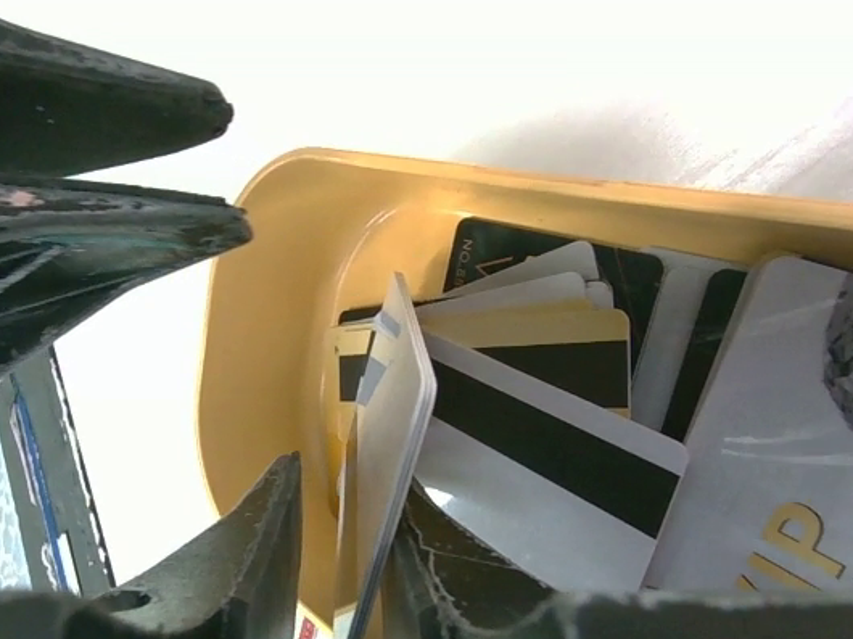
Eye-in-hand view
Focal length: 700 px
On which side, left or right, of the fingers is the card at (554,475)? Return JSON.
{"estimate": "right"}
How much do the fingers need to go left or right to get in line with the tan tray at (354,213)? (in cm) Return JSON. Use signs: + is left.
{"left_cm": -0.4}
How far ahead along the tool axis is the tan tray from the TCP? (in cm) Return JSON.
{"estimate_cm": 6.8}
